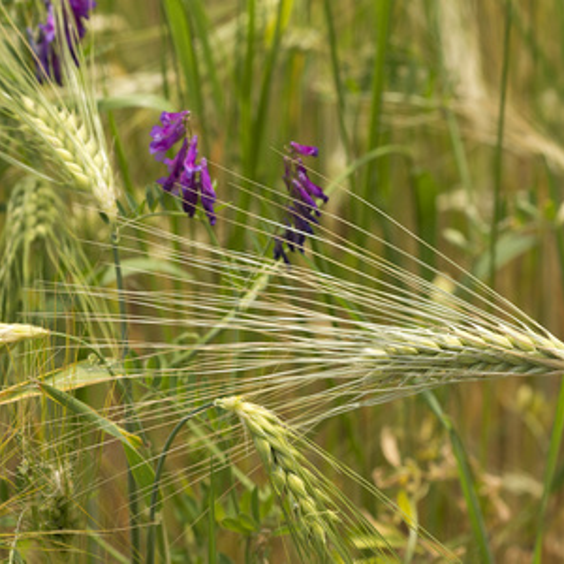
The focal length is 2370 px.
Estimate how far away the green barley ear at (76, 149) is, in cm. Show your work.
Edges: (23, 97), (118, 196)
Physical size ≈ 3.8 cm
Size in the image = √((118 − 23)² + (196 − 97)²) = 137 px
Distance = focal length × physical size / size in the image = 2370 × 3.8 / 137 = 65.7 cm
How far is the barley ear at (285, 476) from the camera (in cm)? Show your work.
Edges: (241, 398), (335, 563)
Physical size ≈ 4.9 cm
Size in the image = √((335 − 241)² + (563 − 398)²) = 190 px
Distance = focal length × physical size / size in the image = 2370 × 4.9 / 190 = 61.1 cm
